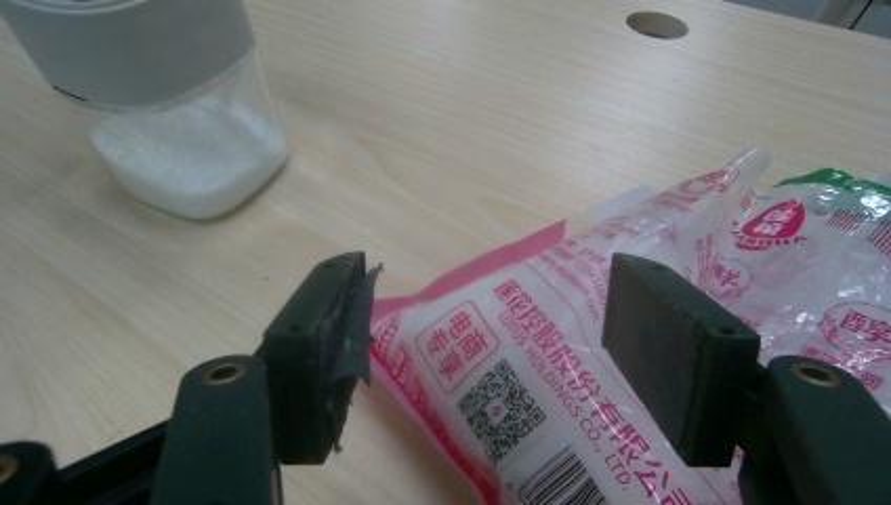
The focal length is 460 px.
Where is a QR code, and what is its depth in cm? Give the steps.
Position in the image: (499, 409)
Edges: (478, 383), (520, 441)
Size in the image = √((520 - 478)² + (441 - 383)²) = 72 px
Real size ≈ 2.0 cm
Depth = focal length × real size / size in the image = 460 × 2.0 / 72 = 12.8 cm
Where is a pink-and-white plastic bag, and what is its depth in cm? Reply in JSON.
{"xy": [492, 362], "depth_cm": 13.5}
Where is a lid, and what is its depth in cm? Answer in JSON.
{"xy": [125, 53], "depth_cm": 16.0}
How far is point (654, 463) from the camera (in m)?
0.110
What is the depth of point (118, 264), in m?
0.213
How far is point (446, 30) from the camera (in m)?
0.364
